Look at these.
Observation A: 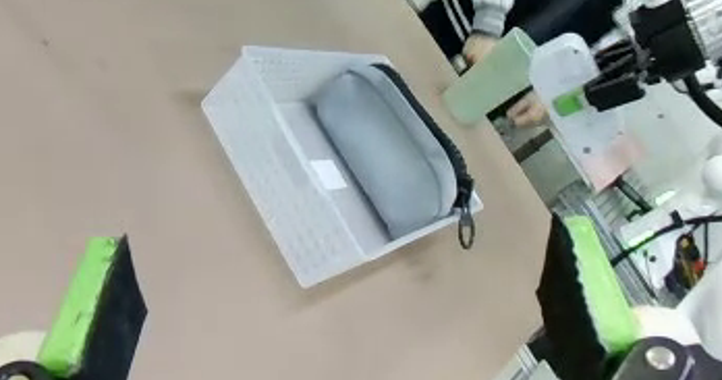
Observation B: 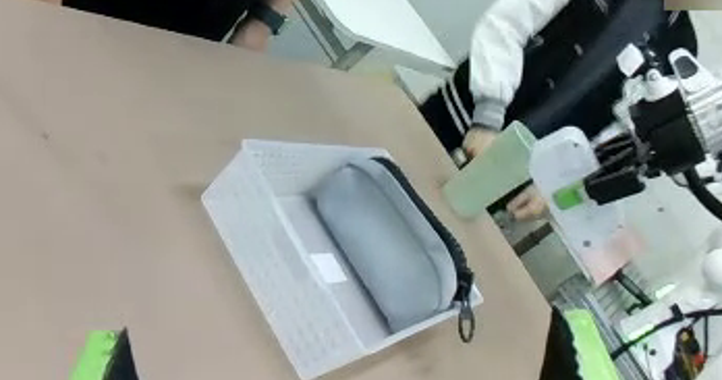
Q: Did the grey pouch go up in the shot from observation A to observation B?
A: no
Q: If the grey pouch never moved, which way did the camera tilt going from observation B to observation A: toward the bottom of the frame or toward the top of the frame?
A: toward the bottom of the frame
